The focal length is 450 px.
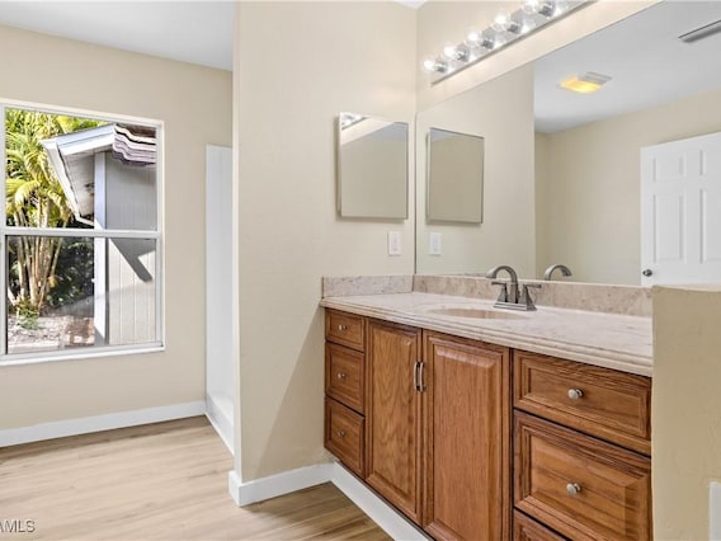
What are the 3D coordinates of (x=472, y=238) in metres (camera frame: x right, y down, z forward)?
(0.55, -0.16, 2.18)

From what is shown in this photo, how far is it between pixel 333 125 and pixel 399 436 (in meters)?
1.44

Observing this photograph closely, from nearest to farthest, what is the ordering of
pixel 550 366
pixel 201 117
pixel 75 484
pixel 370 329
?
pixel 550 366, pixel 370 329, pixel 75 484, pixel 201 117

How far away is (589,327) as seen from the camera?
1294mm

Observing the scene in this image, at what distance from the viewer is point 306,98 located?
210cm

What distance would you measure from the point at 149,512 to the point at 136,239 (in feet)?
5.88

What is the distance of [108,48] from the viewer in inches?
112

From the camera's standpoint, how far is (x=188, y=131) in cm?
310

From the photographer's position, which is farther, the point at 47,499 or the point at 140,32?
the point at 140,32

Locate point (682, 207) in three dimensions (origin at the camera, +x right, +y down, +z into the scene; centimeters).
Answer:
(99, -19, 139)

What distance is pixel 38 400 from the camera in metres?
2.68

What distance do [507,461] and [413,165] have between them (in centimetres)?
161

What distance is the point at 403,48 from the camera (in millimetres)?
2387

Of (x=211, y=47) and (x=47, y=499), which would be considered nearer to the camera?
(x=47, y=499)

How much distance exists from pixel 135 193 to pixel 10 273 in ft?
2.87

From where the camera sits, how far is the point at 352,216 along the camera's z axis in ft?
7.27

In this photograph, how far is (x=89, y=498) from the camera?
2018mm

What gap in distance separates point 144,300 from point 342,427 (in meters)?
1.84

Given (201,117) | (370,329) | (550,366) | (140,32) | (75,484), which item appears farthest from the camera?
(201,117)

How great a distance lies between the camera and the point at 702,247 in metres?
1.34

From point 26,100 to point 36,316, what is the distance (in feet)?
4.30

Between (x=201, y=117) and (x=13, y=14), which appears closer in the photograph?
(x=13, y=14)

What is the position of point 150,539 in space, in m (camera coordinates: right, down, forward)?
(-0.82, 1.04, 1.72)
